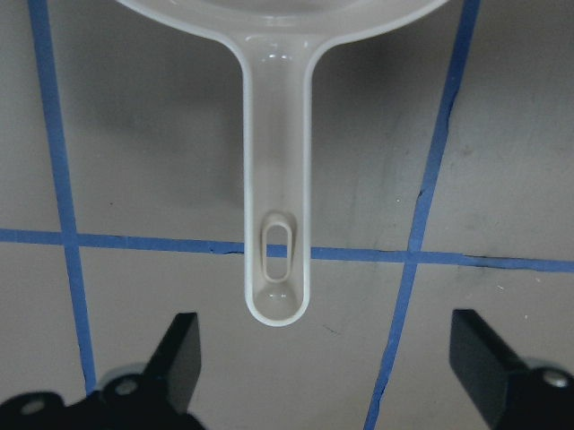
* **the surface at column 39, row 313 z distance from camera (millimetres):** 314
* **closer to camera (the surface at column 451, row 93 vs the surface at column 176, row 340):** surface at column 176, row 340
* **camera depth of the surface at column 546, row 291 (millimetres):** 324
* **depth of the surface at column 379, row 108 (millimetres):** 258
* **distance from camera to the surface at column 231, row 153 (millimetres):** 266
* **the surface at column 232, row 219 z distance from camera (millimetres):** 286
